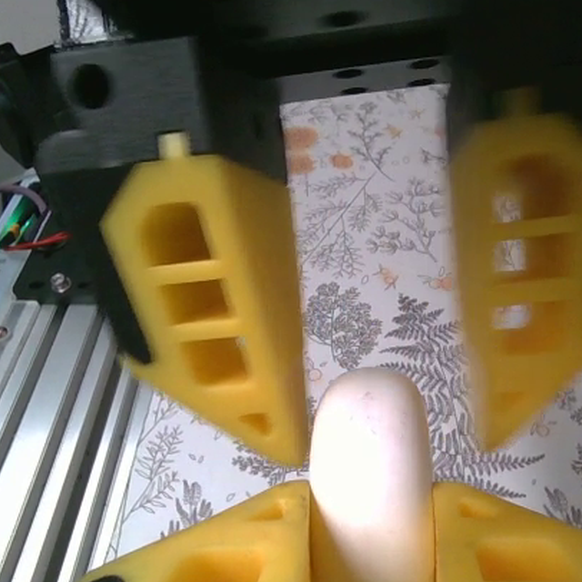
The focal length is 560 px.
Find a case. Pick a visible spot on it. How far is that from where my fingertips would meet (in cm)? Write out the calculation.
Where the fingertips would meet: at (371, 512), depth ≈ 9.3 cm
Case: at (373, 531), depth ≈ 8.1 cm
Ahead = object depth - fingertip depth = 8.1 - 9.3 = -1.2 cm
Right of the fingertips ≈ 0.0 cm
Down from the fingertips ≈ -0.2 cm
Straight-line distance = √(ahead² + right² + down²) = √((-1.2)² + 0.0² + (-0.2)²) = 1.2 cm
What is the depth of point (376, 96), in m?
0.576
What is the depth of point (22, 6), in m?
0.314
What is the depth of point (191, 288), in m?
0.092
